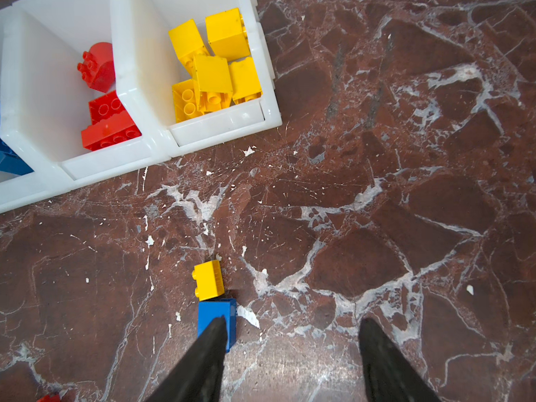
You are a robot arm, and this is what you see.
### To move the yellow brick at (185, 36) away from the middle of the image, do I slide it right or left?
left

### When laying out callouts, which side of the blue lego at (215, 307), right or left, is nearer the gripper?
right

